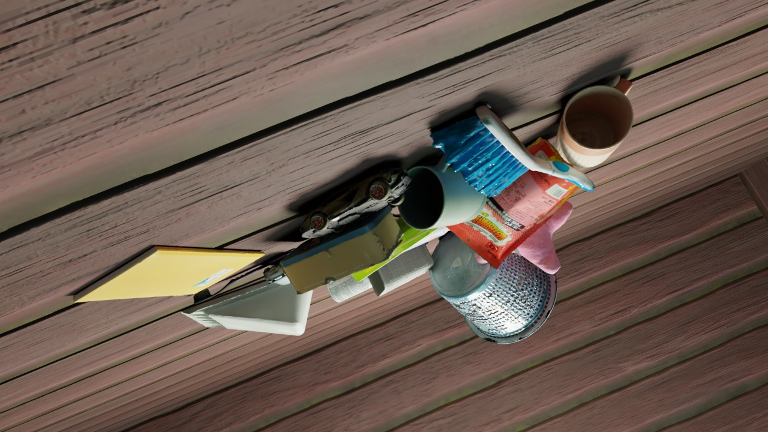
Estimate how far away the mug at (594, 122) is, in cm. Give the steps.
Opposite edges: (626, 79), (565, 161)
Real span ≈ 13.5 cm
Span in pixels = √((626 - 565)² + (161 - 79)²) = 102 px
Focal length ≈ 550 px
Depth = focal length · real span / span in pixels = 550 · 13.5 / 102 = 72.8 cm
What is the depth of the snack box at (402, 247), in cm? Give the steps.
Opposite edges: (352, 276), (434, 229)
Real span ≈ 14.5 cm
Span in pixels = √((434 - 352)² + (276 - 229)²) = 95 px
Depth = focal length · real span / span in pixels = 550 · 14.5 / 95 = 83.9 cm
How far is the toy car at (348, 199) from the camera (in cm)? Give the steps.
Opposite edges: (300, 228), (411, 179)
Real span ≈ 15.1 cm
Span in pixels = √((411 - 300)² + (228 - 179)²) = 121 px
Depth = focal length · real span / span in pixels = 550 · 15.1 / 121 = 68.6 cm
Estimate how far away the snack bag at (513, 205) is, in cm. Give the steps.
Opposite edges: (563, 160), (474, 251)
Real span ≈ 20.0 cm
Span in pixels = √((563 - 474)² + (251 - 160)²) = 127 px
Depth = focal length · real span / span in pixels = 550 · 20.0 / 127 = 86.6 cm
